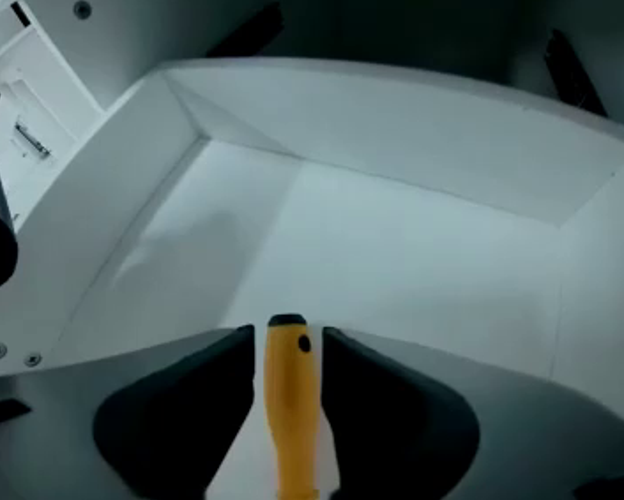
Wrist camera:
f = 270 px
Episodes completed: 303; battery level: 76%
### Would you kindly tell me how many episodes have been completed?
303 episodes

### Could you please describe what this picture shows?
A gripper with two dark fingers holds a yellow-orange handle with a black end above an empty white drawer, seen through a wide-angle camera in dim light.

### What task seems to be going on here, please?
Putting a tool into a drawer, or taking it out.

### What's the additional depth of the spot at pixel (324, 163) compared with the open white drawer @ (433, 250) (cm)? Round it. Answer in JSON.
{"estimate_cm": 4}

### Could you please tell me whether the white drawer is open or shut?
The white drawer is open.

